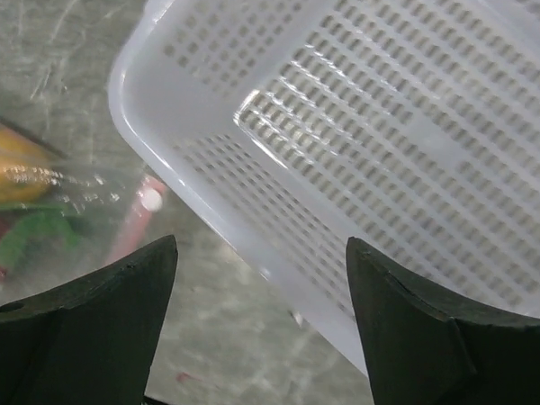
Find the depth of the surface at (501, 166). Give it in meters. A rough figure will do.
0.26 meters
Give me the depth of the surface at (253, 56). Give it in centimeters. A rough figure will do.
27 centimeters
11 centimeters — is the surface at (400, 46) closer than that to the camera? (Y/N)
N
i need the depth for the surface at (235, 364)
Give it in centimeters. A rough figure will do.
31 centimeters
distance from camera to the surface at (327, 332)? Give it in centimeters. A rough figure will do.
18 centimeters
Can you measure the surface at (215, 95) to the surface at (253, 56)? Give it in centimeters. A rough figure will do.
4 centimeters
